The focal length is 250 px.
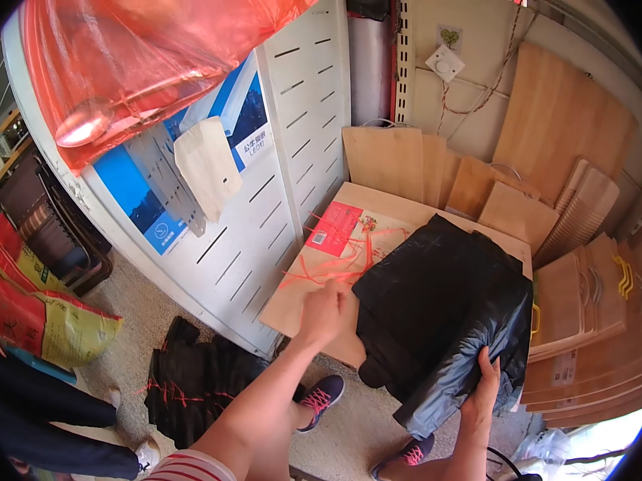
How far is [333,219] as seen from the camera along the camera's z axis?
0.698 m

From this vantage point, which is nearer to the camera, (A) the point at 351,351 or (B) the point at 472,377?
(B) the point at 472,377

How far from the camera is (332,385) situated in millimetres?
734

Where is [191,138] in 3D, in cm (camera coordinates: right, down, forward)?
(-17.5, -13.9, 28.2)

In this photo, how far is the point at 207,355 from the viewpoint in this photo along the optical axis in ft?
2.053

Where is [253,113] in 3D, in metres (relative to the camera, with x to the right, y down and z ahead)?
(-0.116, -0.221, 0.378)

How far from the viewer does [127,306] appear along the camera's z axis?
38.68 inches

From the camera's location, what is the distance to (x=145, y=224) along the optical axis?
0.884 ft

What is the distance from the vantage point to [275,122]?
421 millimetres

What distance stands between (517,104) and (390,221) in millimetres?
533

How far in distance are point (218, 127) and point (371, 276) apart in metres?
0.429

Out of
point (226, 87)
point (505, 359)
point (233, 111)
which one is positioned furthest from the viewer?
point (505, 359)

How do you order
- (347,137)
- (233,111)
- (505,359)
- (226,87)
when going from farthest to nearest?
(347,137) → (505,359) → (233,111) → (226,87)

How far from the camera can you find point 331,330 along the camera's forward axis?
399 mm

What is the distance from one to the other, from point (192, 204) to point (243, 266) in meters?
0.242

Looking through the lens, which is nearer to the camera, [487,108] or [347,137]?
[487,108]

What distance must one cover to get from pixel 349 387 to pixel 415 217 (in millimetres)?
614

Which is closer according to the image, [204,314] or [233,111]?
[233,111]

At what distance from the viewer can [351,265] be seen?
0.595 metres

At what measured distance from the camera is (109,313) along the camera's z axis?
0.942 meters

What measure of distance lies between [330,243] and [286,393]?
404 mm

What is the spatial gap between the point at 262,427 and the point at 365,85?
34.71 inches

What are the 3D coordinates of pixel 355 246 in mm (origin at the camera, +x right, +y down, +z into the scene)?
(90, 16, 635)
